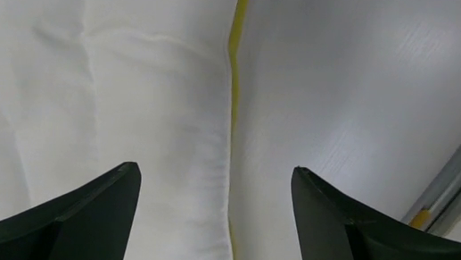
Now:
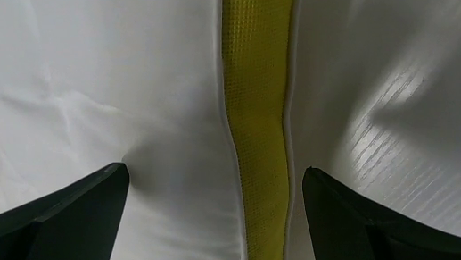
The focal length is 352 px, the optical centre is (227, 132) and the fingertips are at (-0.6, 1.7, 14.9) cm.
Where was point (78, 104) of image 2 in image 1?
[109, 39]
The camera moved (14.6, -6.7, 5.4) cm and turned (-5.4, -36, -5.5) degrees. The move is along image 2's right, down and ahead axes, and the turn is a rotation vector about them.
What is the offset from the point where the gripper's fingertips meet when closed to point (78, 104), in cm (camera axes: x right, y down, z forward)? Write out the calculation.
In image 1: (109, 39)
Lens distortion: small
Without the rotation = (109, 39) rotated by (5.4, 36, 5.5) degrees = (349, 1)
Parallax in x = 349 − 78 = 271 px
Pixels from centre = 349 − 227 = 122 px
Depth = (focal length × move right − pixels from centre × move ahead) / parallax = (352 × 14.6 − 122 × 5.4) / 271 = (5139.2 − 658.8) / 271 = 4480.4 / 271 = 16.5 cm
Right of the camera = (x − centre x) × depth / focal length = (78 − 227) × 16.5 / 352 = -7.0 cm
Down from the camera = (y − centre y) × depth / focal length = (104 − 132) × 16.5 / 352 = -1.3 cm
Offset = (right, down, depth) − fingertips = (-7.0, -1.3, 16.5) − (-0.6, 1.7, 14.9) = (-6.4, -3.0, 1.6) cm
Between the fingers? no
